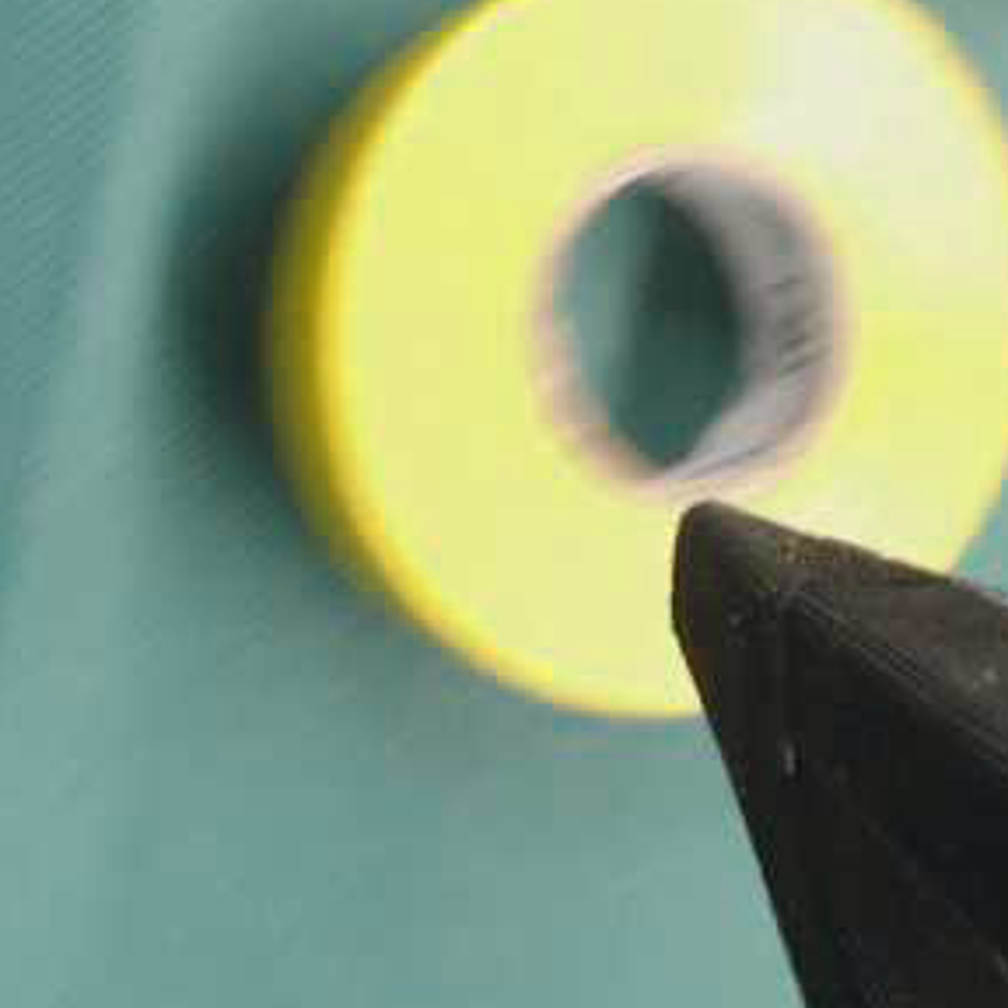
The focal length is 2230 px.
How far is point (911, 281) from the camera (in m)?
0.221
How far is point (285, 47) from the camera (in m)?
0.221
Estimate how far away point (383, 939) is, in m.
0.228
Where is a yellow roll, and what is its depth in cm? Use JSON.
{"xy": [743, 68], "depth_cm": 21.6}
